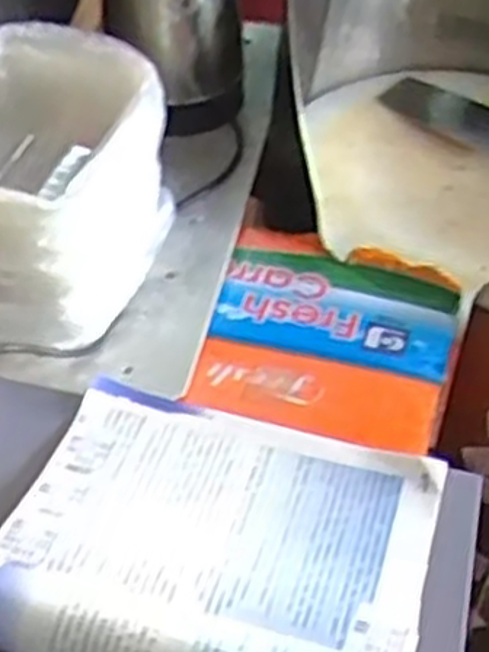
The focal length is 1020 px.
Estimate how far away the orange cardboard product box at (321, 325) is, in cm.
96.1
